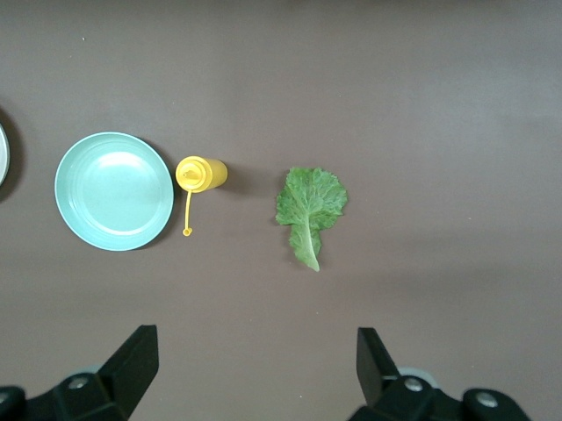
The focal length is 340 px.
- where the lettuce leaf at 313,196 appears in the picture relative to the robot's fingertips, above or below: Above.
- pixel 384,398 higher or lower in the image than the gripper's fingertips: Lower.
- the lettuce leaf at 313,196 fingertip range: 0.415 metres.
